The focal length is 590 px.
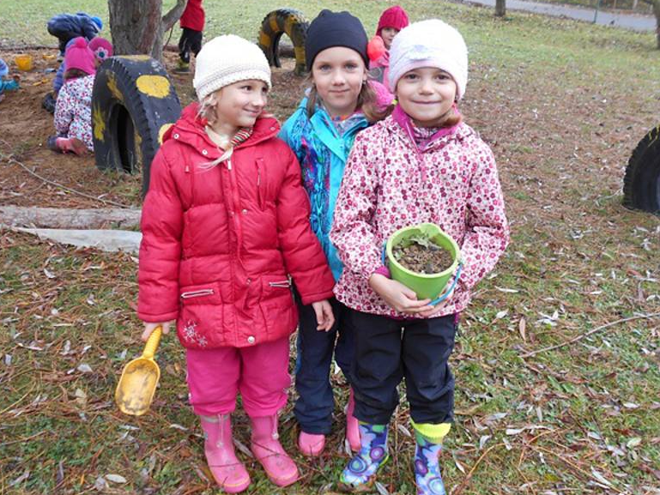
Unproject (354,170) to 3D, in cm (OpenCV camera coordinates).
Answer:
(8, -26, 200)

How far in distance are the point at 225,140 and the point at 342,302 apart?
2.35 ft

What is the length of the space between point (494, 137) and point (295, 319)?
5.36 meters

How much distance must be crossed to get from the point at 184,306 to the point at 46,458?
98cm

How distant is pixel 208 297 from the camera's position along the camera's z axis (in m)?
2.12

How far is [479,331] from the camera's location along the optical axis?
3.45m

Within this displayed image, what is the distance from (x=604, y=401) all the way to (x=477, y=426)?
715mm

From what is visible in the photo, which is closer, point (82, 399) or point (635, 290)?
point (82, 399)

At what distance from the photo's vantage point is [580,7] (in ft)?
75.0

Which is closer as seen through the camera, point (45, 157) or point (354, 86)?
point (354, 86)

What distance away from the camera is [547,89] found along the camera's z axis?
9.60 m

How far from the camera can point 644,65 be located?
12350 mm

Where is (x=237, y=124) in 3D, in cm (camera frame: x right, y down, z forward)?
(-33, -44, 210)

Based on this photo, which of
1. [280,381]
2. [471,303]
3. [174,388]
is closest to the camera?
[280,381]

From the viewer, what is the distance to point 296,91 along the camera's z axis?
8.27 metres

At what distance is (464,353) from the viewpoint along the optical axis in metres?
3.25

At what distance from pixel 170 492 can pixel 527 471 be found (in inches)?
59.1

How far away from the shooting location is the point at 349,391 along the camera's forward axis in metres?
2.90

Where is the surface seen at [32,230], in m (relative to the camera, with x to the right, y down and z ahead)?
(-2.03, -0.12, 4.04)

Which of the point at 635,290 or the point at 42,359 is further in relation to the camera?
the point at 635,290

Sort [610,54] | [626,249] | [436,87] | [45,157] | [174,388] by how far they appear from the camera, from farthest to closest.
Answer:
1. [610,54]
2. [45,157]
3. [626,249]
4. [174,388]
5. [436,87]

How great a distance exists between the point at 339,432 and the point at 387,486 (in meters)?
0.36

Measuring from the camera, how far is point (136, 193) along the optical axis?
4870 mm
